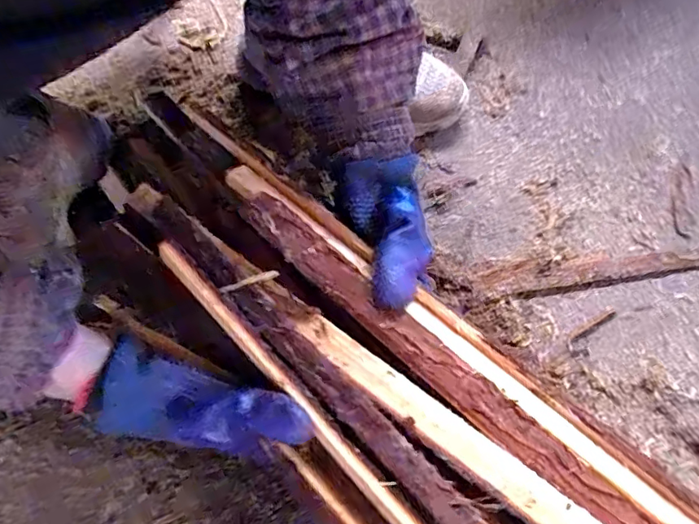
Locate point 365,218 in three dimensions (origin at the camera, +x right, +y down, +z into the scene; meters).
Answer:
(0.012, -0.030, 0.354)

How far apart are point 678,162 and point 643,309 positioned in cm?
15.9

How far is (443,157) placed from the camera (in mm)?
486

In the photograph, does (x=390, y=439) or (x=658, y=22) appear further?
(x=658, y=22)

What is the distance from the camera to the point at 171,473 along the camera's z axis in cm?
38.6

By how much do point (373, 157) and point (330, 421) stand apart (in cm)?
17.5

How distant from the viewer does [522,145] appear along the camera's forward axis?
48.2cm

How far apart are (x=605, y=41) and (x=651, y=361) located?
0.351 metres

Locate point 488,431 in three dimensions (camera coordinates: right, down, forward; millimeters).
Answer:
(82, 100, 295)

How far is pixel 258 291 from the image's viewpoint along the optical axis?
0.312 metres

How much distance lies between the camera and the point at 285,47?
32.5 centimetres

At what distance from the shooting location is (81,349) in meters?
0.319

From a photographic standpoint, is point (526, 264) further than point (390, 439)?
Yes

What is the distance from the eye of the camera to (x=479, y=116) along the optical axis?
19.65 inches

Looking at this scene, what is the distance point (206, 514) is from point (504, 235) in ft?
1.057

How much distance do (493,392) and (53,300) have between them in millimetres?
258

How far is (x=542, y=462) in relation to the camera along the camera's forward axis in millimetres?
292

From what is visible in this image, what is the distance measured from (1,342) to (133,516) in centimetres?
17.2

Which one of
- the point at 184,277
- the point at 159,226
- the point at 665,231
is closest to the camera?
the point at 184,277

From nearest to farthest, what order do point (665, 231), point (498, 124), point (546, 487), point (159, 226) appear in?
1. point (546, 487)
2. point (159, 226)
3. point (665, 231)
4. point (498, 124)

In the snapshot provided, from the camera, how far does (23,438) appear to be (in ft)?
1.351

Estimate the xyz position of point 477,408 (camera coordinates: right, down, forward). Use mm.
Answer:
(76, 86, 298)

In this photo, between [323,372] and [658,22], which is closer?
[323,372]
